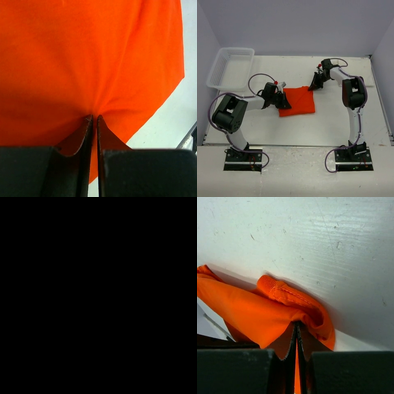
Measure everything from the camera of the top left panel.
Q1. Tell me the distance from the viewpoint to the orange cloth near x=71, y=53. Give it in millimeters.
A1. 124 mm.

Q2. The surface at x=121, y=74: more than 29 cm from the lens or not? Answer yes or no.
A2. No.

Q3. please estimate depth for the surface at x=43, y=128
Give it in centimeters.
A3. 12.7 cm.

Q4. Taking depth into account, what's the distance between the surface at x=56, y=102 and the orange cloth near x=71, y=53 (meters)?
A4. 0.040 m.

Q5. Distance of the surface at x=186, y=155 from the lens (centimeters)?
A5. 3.3 cm.

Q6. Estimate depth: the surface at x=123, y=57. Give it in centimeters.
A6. 15.8 cm.

